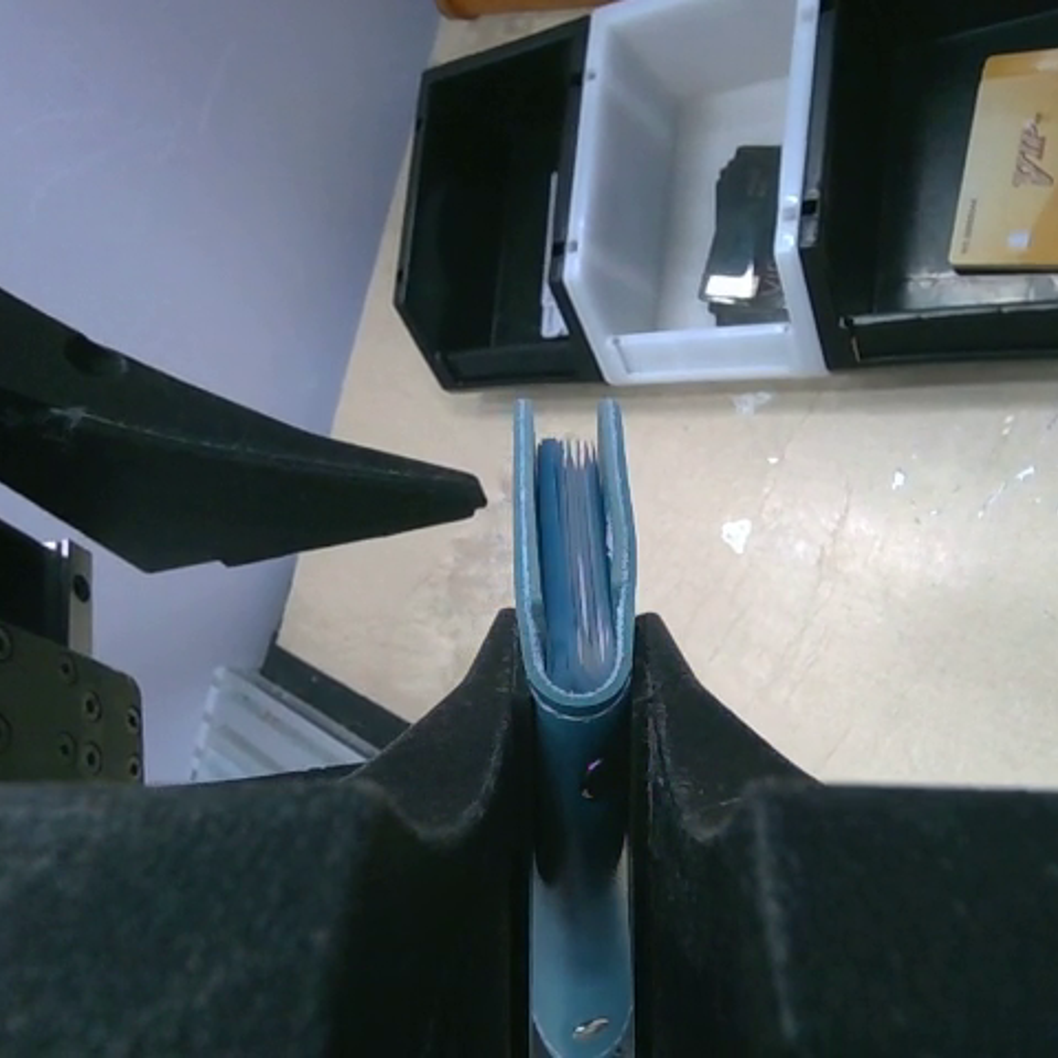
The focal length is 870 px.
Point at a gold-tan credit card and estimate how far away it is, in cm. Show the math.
Pixel: (1041, 111)
Opposite edges: (1015, 270), (1052, 51)
Span in pixels = √((1052 − 1015)² + (270 − 51)²) = 222 px
Physical span ≈ 9.9 cm
Distance = focal length × physical span ÷ span in pixels = 870 × 9.9 ÷ 222 = 38.8 cm
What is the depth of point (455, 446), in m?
0.57
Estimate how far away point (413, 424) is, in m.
0.59
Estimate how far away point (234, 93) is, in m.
0.53
